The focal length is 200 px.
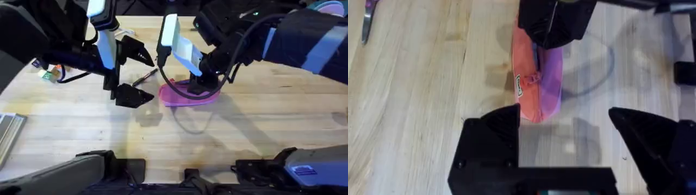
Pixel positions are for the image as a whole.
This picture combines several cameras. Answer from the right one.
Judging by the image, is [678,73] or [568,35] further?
[678,73]

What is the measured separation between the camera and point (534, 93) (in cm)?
29.1

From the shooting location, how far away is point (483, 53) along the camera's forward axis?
40.0 centimetres

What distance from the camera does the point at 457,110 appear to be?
37.5cm

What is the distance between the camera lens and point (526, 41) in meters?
0.314

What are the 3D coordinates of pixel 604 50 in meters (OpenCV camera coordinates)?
(0.167, -0.098, 0.395)

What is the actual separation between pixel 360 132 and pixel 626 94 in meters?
0.503

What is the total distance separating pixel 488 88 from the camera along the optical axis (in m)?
0.383

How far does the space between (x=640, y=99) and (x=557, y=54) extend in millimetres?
188

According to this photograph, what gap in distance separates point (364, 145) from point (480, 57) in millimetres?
270

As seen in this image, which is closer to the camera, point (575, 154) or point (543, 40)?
point (543, 40)

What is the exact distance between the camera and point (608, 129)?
35.9 cm

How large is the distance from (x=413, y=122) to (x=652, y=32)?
50.3cm

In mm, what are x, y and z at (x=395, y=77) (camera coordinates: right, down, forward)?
(-249, -45, 394)

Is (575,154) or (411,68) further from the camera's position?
(411,68)

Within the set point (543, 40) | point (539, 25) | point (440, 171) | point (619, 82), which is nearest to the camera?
point (539, 25)

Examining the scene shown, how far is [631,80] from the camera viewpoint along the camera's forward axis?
379mm

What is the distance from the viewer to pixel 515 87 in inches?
13.54

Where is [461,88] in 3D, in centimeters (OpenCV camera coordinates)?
(-11.5, -2.3, 38.5)

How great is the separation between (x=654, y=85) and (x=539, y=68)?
0.791ft

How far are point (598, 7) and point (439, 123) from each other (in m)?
0.399

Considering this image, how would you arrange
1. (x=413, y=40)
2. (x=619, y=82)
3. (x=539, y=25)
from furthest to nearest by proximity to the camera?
(x=413, y=40), (x=619, y=82), (x=539, y=25)

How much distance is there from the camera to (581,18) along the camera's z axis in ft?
0.746
